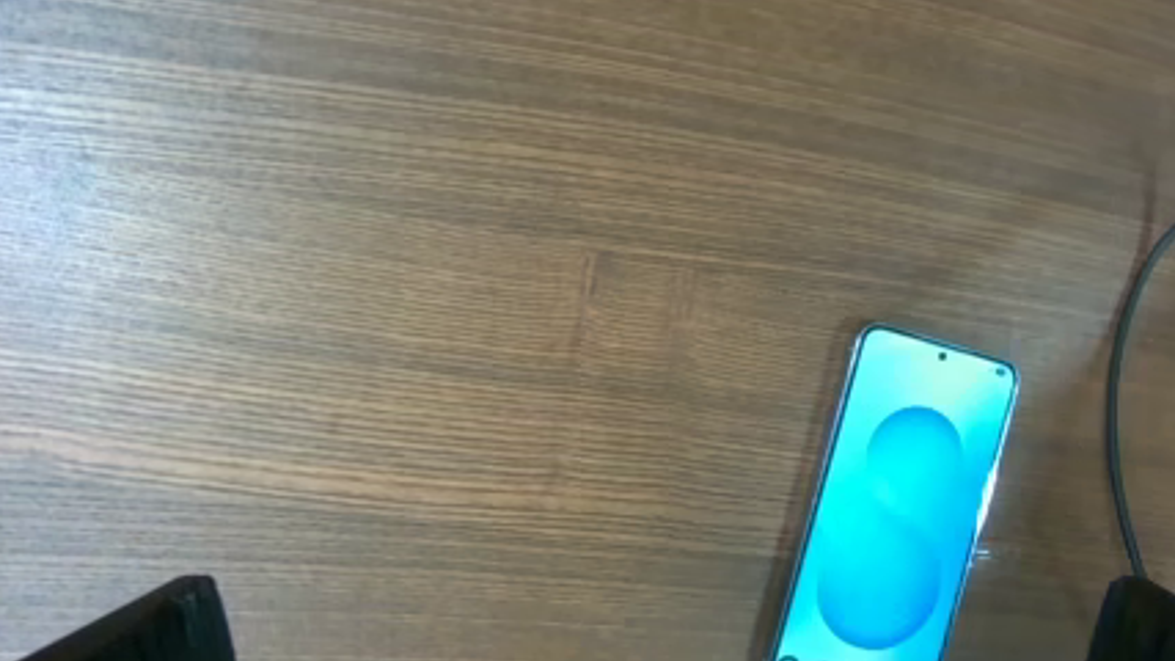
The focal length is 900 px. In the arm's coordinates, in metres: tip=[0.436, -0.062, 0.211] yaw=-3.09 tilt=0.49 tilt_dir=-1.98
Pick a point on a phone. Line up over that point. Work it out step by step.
Phone: at (923, 420)
Going straight down, the gripper lands at: (520, 392)
Error right in the image ≈ 0.152 m
Error up in the image ≈ -0.013 m
Image right, in the arm's axes = (cos(yaw), sin(yaw)) = (cos(-3.09), sin(-3.09)) = (-0.999, -0.052)
Image up, in the arm's axes = (-sin(yaw), cos(yaw)) = (0.052, -0.999)
Move = error right * image right + error up * image up = 0.152 * (-0.999, -0.052) + (-0.013) * (0.052, -0.999) = (-0.153, 0.005) m
New position = tip + move = (0.436, -0.062) + (-0.153, 0.005) = (0.283, -0.057) m
Distance to move = sqrt((-0.153)^2 + 0.005^2) = 0.153 m
Lined up before moving (within 0.02 m)? 0.153 >= 0.02, so no
